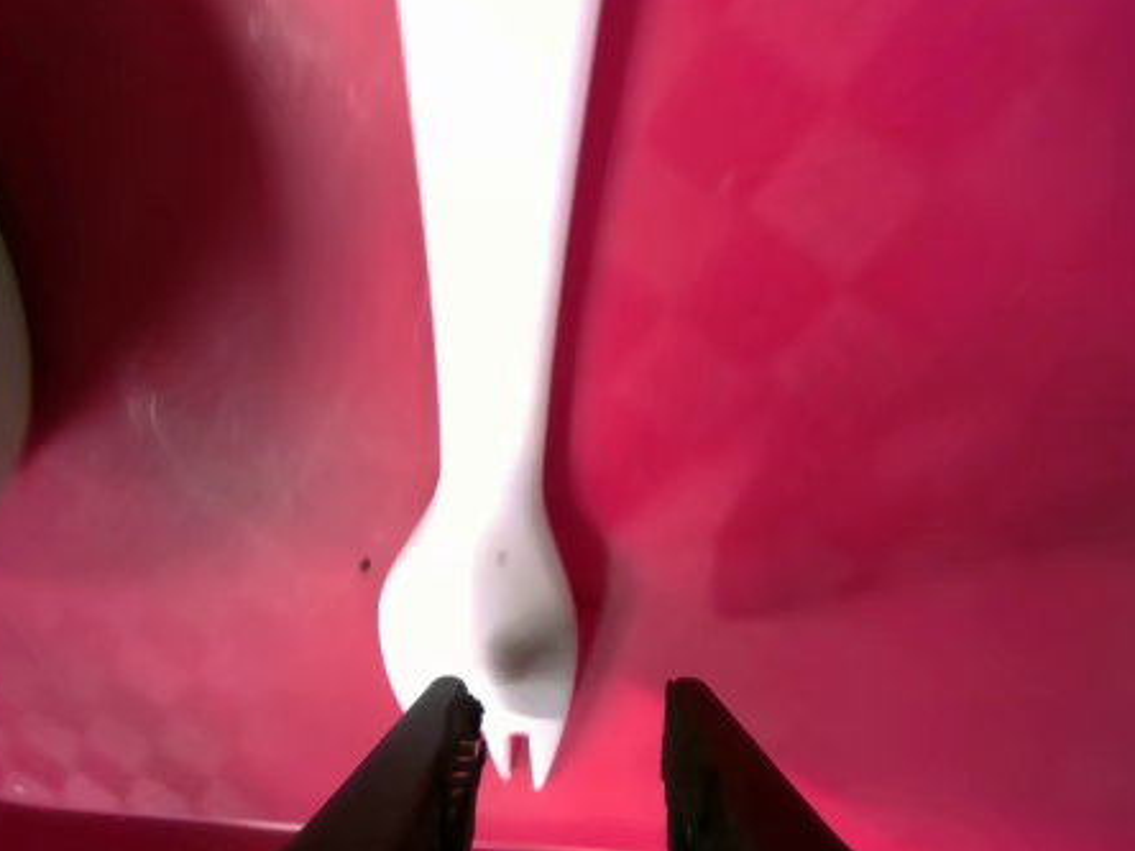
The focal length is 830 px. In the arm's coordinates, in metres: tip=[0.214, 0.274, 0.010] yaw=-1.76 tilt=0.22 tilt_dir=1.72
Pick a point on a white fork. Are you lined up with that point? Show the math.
White fork: at (486, 568)
Where the gripper would land: (596, 607)
Gap right in the image ≈ -0.014 m
Gap up in the image ≈ 0.005 m
Image right, in the arm's axes = (cos(yaw), sin(yaw)) = (cos(-1.76), sin(-1.76)) = (-0.188, -0.982)
Image up, in the arm's axes = (-sin(yaw), cos(yaw)) = (0.982, -0.188)
Move = gap right * image right + gap up * image up = -0.014 * (-0.188, -0.982) + 0.005 * (0.982, -0.188) = (0.008, 0.013) m
Target = tip + move = (0.214, 0.274) + (0.008, 0.013) = (0.222, 0.287) m
Distance to move = sqrt(0.008^2 + 0.013^2) = 0.015 m
Lined up (within 0.02 m)? 0.015 < 0.02, so yes
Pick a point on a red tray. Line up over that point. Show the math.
Red tray: at (908, 338)
Where the gripper would land: (596, 607)
Gap right in the image ≈ 0.032 m
Gap up in the image ≈ 0.043 m
Image right, in the arm's axes = (cos(yaw), sin(yaw)) = (cos(-1.76), sin(-1.76)) = (-0.188, -0.982)
Image up, in the arm's axes = (-sin(yaw), cos(yaw)) = (0.982, -0.188)
Move = gap right * image right + gap up * image up = 0.032 * (-0.188, -0.982) + 0.043 * (0.982, -0.188) = (0.036, -0.040) m
Target = tip + move = (0.214, 0.274) + (0.036, -0.040) = (0.250, 0.234) m
Distance to move = sqrt(0.036^2 + (-0.040)^2) = 0.054 m
Lined up to begin with (within 0.02 m)? 0.054 >= 0.02, so no
